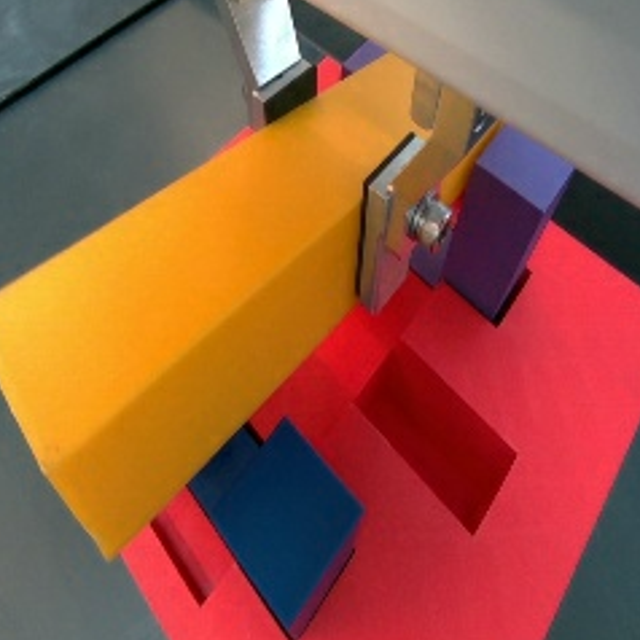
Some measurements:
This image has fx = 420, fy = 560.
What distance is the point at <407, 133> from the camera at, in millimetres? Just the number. 130
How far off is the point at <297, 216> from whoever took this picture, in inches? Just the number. 4.2
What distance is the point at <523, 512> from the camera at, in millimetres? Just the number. 164
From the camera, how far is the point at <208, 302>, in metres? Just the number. 0.090
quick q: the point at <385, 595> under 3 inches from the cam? no
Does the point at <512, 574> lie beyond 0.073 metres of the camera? yes
